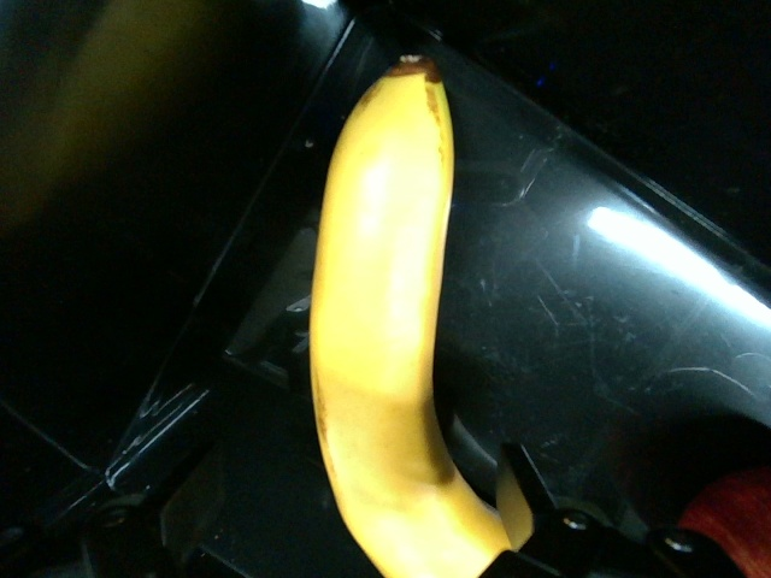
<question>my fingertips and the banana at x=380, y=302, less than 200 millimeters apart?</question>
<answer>Yep</answer>
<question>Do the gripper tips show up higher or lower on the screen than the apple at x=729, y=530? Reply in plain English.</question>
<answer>In the photo, the gripper tips appear higher than the apple at x=729, y=530.</answer>
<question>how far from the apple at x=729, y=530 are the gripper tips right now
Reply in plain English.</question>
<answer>The apple at x=729, y=530 lies roughly 115 millimeters from the fingertips.</answer>
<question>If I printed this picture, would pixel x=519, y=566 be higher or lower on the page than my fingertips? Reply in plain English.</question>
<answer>Pixel x=519, y=566 is lower in the picture.</answer>
